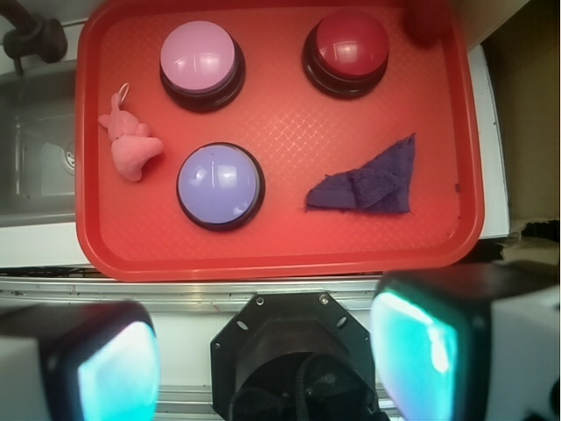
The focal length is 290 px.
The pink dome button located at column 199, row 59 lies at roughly 26.4 cm from the camera.
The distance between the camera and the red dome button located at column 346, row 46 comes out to 26.7 cm.
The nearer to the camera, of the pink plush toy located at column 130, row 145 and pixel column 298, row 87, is the pink plush toy located at column 130, row 145.
